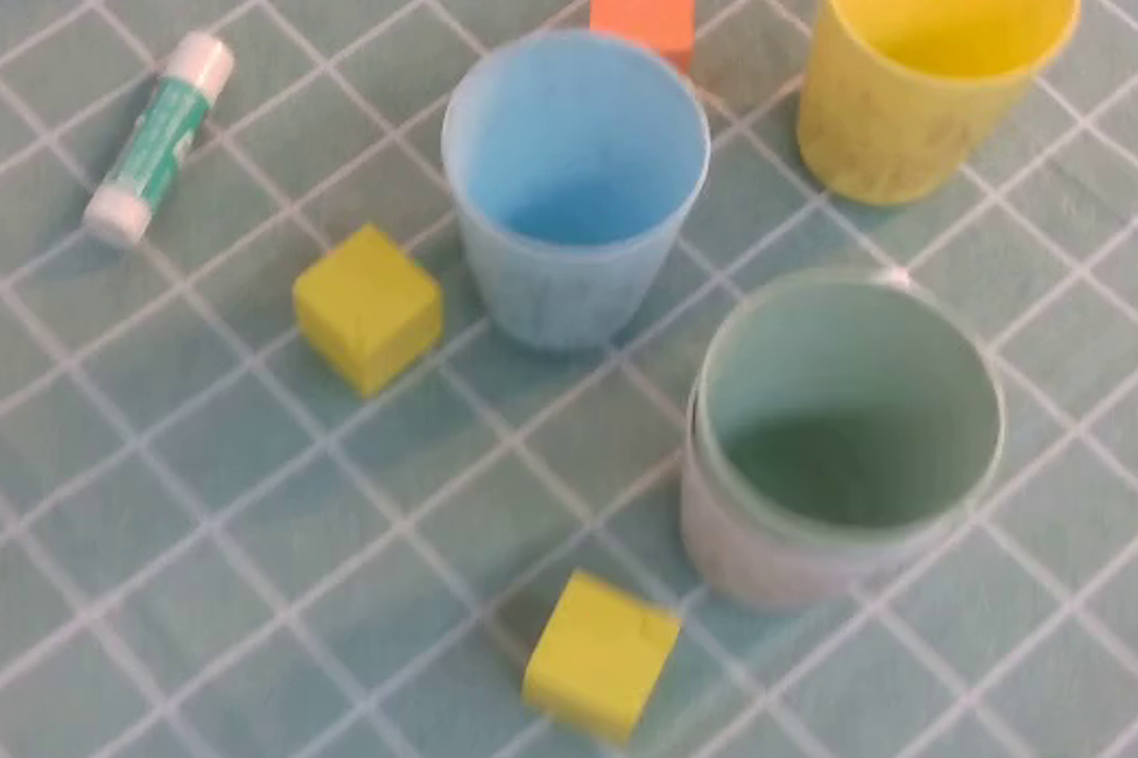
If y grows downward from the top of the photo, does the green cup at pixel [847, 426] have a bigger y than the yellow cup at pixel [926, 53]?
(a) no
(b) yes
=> (b) yes
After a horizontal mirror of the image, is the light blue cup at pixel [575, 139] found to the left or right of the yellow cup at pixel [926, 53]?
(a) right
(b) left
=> (a) right
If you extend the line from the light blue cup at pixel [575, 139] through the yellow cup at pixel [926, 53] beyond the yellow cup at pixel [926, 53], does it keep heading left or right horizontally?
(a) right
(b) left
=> (a) right
